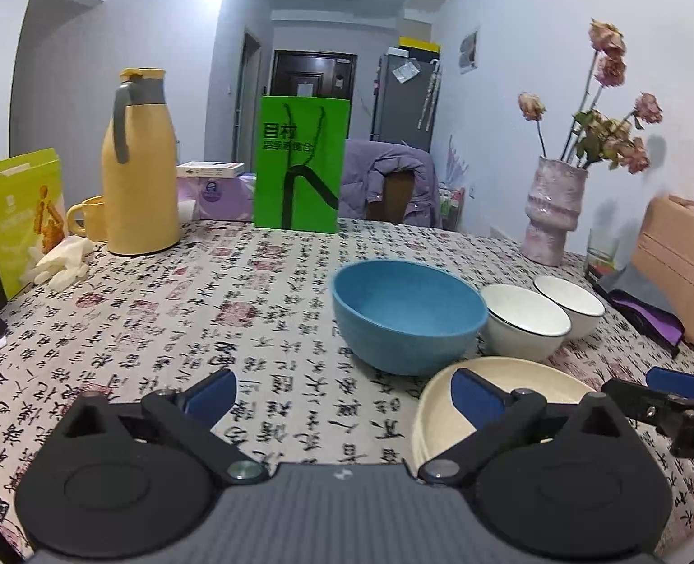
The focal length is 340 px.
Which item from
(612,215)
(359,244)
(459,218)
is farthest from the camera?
(459,218)

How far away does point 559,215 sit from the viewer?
0.636 m

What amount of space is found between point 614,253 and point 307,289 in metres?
0.743

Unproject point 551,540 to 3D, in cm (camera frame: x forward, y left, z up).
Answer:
(3.4, -3.2, -4.0)

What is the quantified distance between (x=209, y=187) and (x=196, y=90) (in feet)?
7.814

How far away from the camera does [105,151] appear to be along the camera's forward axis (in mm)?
417

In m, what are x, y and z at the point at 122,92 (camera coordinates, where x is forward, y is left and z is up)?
(0.353, 0.325, 0.279)

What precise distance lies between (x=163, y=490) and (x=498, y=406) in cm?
9.9

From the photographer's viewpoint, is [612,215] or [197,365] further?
[612,215]

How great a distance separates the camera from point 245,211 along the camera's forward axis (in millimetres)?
703

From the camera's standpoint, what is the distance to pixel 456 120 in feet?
7.634

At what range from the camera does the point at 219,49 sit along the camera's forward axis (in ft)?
7.575

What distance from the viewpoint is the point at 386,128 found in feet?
9.733

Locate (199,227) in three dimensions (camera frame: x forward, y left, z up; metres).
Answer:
(0.626, 0.295, 0.110)

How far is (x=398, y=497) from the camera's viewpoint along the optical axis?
5.1 centimetres

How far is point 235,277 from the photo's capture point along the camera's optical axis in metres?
0.462

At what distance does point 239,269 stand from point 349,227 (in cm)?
32.3

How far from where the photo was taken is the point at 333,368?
31.4 cm

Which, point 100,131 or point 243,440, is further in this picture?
point 100,131

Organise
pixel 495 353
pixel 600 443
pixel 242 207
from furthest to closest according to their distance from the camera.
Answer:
pixel 242 207 > pixel 495 353 > pixel 600 443

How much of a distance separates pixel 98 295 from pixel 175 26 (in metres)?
3.013

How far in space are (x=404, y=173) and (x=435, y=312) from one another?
1.064 m

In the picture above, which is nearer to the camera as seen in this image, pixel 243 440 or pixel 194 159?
pixel 243 440
